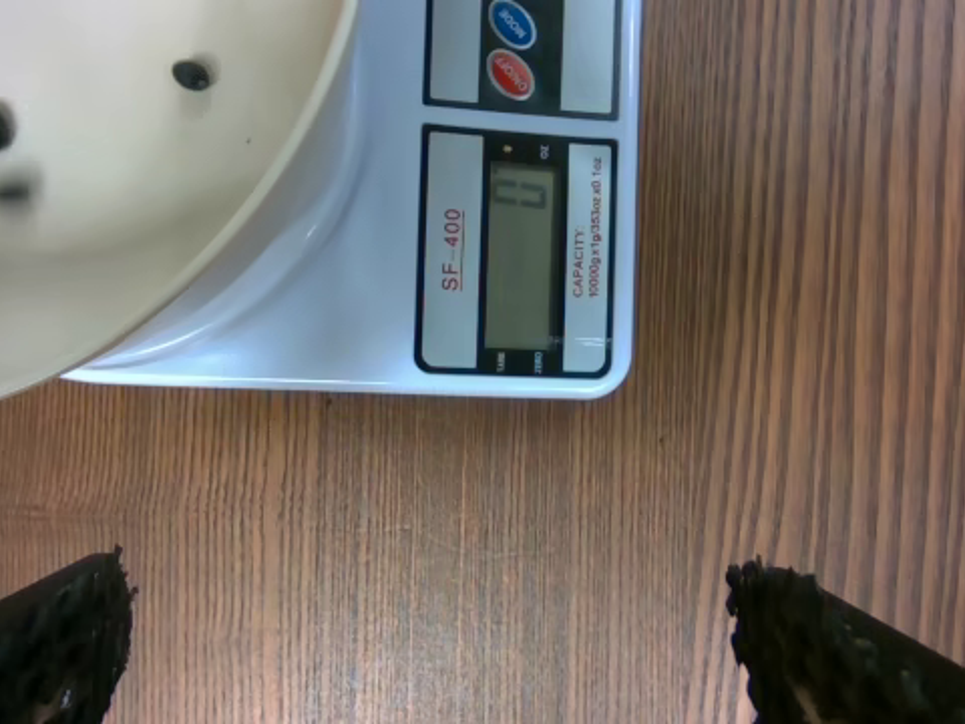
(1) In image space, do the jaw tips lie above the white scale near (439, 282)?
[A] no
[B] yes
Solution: A
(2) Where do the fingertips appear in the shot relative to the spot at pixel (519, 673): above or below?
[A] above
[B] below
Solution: A
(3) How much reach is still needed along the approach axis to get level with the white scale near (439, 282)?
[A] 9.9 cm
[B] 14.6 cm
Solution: A
